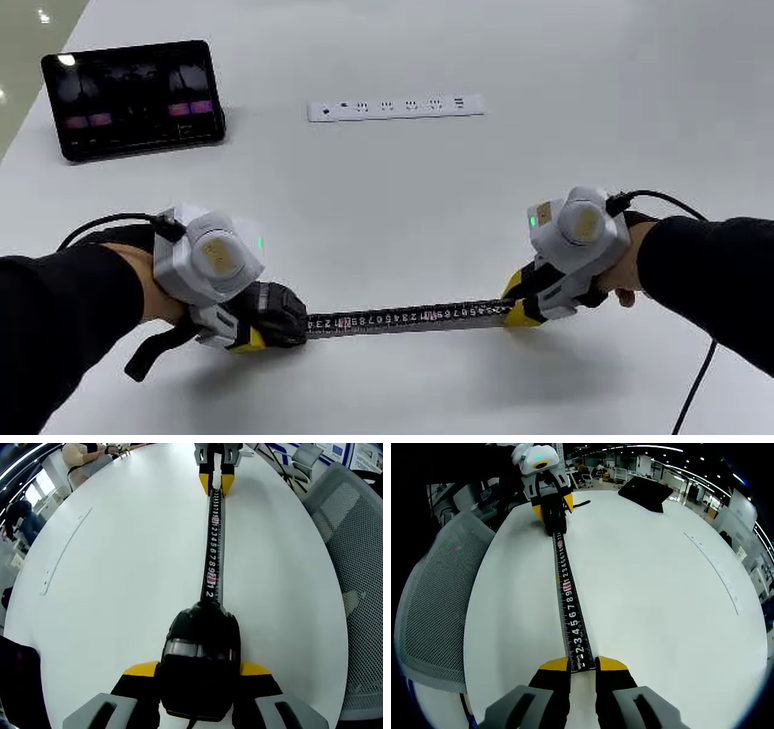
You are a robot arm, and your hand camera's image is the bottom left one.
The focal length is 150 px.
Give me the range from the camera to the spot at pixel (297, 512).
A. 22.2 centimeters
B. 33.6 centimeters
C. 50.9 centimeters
A
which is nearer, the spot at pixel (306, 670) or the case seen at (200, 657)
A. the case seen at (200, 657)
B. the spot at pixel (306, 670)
A
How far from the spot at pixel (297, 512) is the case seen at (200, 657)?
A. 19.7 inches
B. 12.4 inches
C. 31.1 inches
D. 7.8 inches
B
